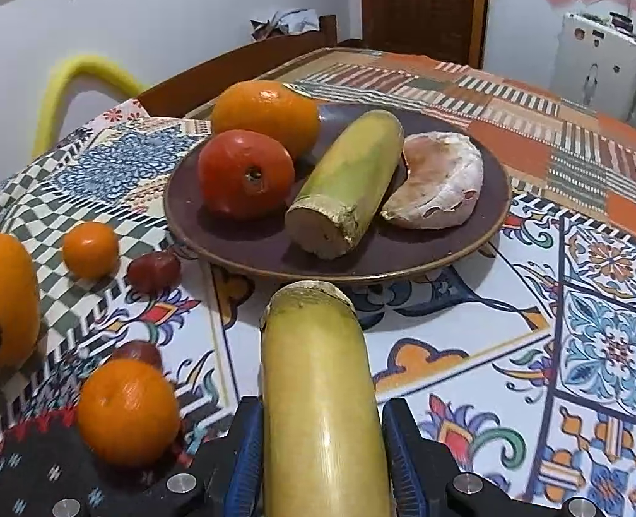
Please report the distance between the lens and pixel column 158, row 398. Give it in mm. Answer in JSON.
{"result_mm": 111}
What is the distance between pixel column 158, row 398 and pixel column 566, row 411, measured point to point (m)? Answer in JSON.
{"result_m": 0.152}
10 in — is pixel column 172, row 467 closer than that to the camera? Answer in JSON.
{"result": true}
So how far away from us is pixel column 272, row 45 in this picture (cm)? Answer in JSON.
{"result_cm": 102.5}
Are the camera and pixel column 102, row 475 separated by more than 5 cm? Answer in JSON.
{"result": true}
